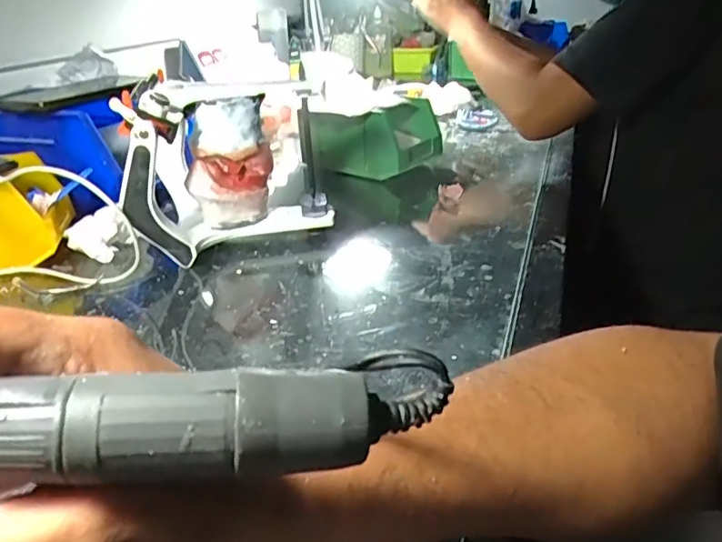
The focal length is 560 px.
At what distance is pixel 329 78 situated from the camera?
1.334 m

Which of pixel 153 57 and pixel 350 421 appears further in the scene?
pixel 153 57

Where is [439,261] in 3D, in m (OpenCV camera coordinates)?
(0.071, -0.009, 0.504)

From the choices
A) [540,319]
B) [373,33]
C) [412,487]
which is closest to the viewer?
[412,487]

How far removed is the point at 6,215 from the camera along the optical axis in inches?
19.38

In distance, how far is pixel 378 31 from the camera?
1629 mm

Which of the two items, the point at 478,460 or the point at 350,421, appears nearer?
the point at 350,421

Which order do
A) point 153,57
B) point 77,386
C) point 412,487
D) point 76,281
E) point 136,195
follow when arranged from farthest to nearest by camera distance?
point 153,57
point 76,281
point 136,195
point 412,487
point 77,386

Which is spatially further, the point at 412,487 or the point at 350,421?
the point at 412,487

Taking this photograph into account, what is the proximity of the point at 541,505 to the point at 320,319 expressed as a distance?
0.234 metres

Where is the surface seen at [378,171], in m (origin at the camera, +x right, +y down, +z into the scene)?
(0.023, -0.128, 0.722)

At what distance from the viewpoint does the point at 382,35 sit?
1.594 meters

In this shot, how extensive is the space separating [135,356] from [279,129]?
87.9 cm

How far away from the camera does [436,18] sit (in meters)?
1.073

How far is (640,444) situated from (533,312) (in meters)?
0.184

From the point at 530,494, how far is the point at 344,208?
60.7 centimetres

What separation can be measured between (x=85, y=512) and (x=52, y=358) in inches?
1.61

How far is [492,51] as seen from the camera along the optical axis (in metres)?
0.857

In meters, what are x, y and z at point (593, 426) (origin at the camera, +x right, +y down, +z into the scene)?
(0.097, 0.065, 0.235)

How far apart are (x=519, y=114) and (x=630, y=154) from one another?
21.1 centimetres

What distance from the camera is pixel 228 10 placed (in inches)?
49.08

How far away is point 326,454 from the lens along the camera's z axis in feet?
0.471

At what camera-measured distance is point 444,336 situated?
397mm
